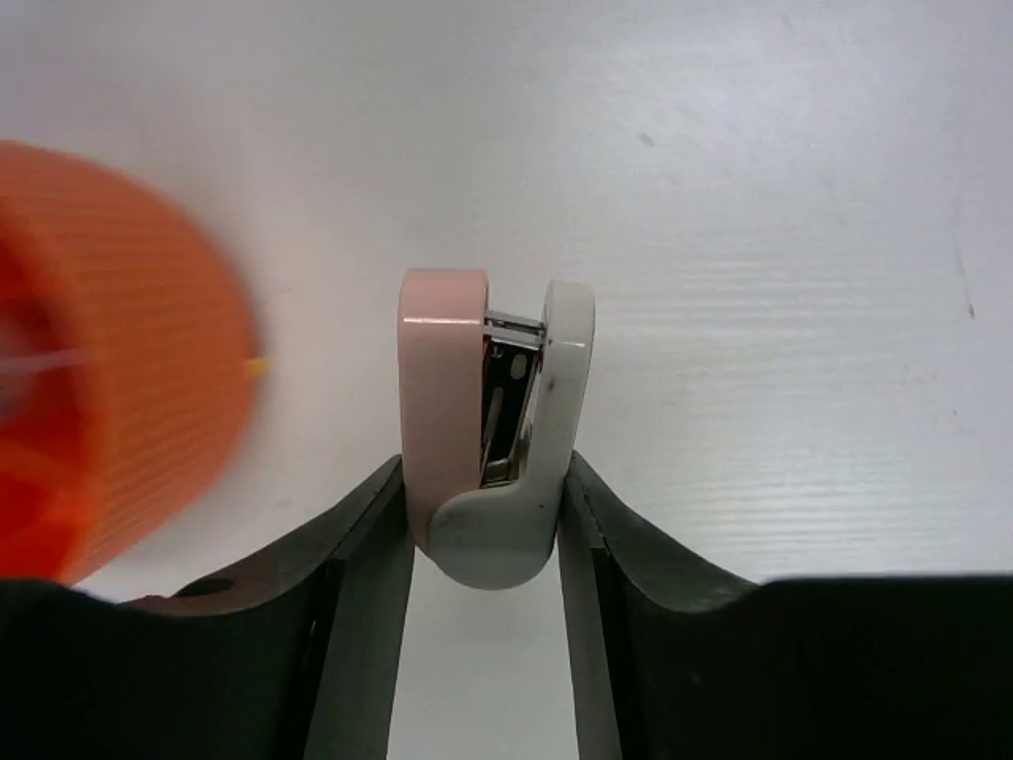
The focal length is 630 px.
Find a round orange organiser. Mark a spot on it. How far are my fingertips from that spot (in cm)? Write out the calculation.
Where the fingertips would meet: pixel (487, 465), depth ≈ 14.9 cm
Round orange organiser: pixel (128, 372), depth ≈ 17.4 cm
Forward = object depth - fingertip depth = 17.4 - 14.9 = 2.5 cm
Right of the fingertips ≈ -10.1 cm
Down from the fingertips ≈ -2.2 cm
Straight-line distance = √(forward² + right² + down²) = √(2.5² + (-10.1)² + (-2.2)²) = 10.6 cm
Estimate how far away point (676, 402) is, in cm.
22.5
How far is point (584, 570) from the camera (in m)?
0.089
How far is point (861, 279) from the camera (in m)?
0.206
